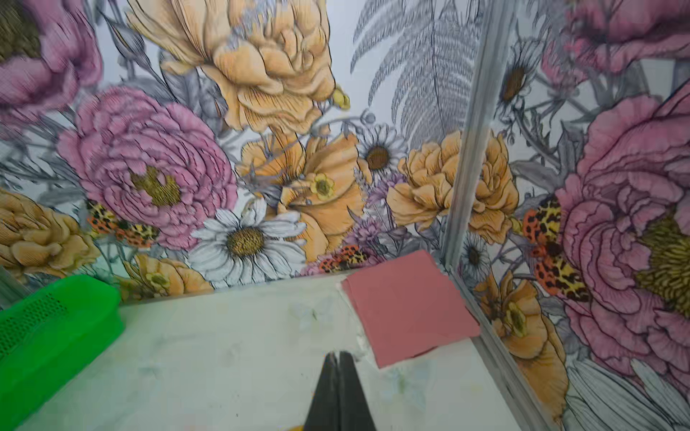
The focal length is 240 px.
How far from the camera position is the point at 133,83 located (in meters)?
0.45

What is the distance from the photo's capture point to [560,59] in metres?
0.34

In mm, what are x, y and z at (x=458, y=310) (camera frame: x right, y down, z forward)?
(259, 166, 520)

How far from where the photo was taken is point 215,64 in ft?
1.45

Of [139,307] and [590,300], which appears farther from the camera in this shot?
[139,307]

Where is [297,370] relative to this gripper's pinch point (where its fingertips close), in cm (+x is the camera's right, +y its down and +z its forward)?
(-8.3, 22.3, 40.2)

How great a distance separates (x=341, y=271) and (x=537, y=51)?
23.53 inches

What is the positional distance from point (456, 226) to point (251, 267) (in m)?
0.58

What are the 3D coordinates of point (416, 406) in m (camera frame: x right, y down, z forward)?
(0.140, 0.295, 0.428)

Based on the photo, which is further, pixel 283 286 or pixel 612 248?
pixel 283 286

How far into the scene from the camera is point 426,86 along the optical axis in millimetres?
486

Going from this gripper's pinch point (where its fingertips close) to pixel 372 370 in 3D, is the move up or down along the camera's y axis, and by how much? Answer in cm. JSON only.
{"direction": "down", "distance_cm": 21.4}

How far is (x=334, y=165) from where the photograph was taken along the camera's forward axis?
55.8 centimetres

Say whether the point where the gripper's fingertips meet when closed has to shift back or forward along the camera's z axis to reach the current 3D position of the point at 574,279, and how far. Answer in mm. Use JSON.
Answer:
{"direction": "forward", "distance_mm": 266}

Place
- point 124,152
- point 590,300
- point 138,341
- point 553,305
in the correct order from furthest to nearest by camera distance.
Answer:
point 138,341 > point 124,152 > point 553,305 > point 590,300

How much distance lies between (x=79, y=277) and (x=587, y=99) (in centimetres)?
110.6

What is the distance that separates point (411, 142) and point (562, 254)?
0.33 metres

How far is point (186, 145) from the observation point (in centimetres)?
51.1

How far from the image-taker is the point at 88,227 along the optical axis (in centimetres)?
58.9

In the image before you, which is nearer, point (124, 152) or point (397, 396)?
point (397, 396)

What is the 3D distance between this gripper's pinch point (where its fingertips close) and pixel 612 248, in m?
0.41

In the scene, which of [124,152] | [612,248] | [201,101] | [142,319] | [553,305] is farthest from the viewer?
[142,319]

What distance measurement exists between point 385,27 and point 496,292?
0.56 meters

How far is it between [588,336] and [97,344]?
0.95 metres

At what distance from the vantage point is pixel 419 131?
0.53 meters

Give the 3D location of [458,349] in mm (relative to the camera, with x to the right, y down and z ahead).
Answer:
(248, 233, 496)

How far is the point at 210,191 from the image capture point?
56.8 centimetres
